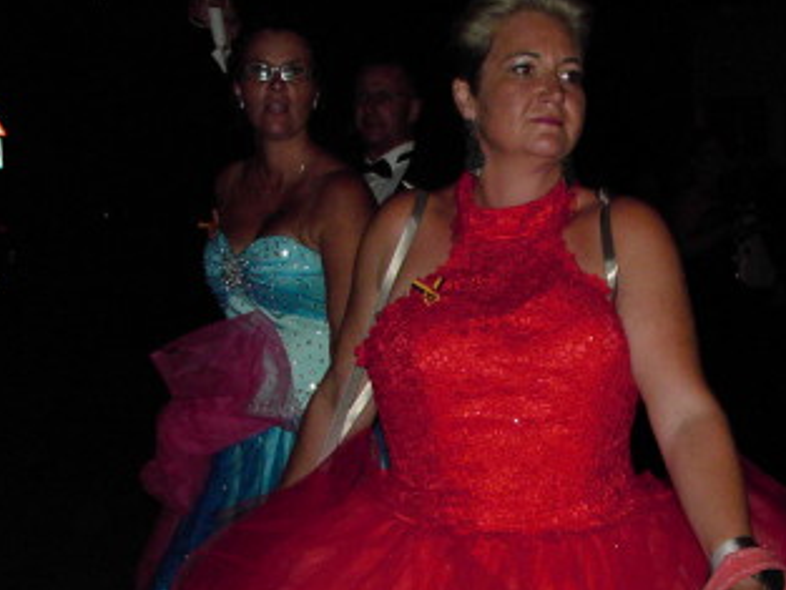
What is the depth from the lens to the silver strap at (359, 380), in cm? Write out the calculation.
Opposite edges: (418, 190), (339, 446)
True size across the view ~ 36.2 cm
Size in the image = sqrt((418 - 339)**2 + (446 - 190)**2) = 268 px
Focal length ~ 1500 px
Distance = focal length * true size / size in the image = 1500 * 36.2 / 268 = 202.6 cm
